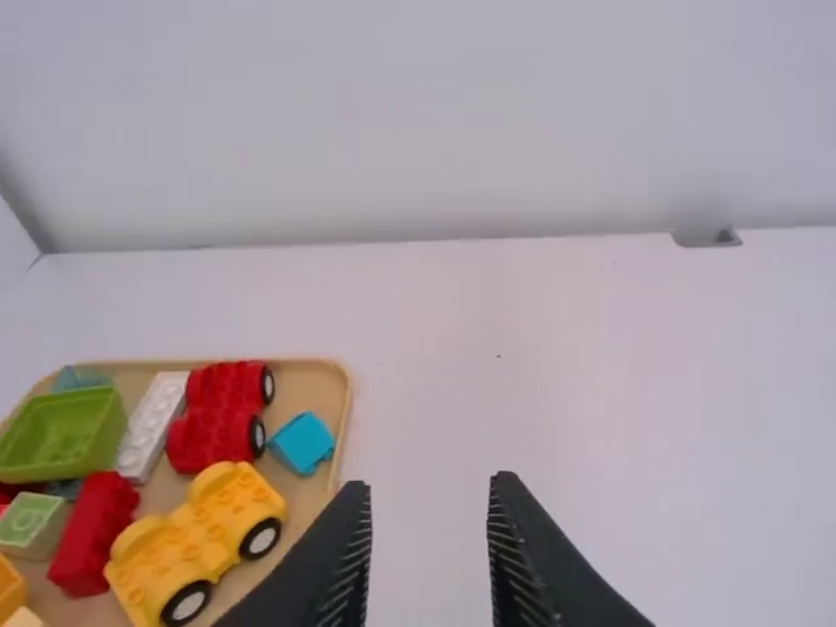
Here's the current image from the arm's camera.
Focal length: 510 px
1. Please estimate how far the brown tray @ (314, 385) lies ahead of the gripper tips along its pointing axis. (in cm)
27.4
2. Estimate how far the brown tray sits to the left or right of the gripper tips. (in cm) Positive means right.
-9.3
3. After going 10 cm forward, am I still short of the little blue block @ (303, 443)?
Yes.
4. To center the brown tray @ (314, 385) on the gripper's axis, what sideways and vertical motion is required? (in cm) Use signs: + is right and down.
[-9.3, 15.7]
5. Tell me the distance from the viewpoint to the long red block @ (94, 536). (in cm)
29.3
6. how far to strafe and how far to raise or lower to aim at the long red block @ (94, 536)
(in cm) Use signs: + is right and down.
[-19.5, 17.0]
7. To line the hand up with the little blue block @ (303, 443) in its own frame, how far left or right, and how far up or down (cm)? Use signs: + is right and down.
[-8.5, 15.4]
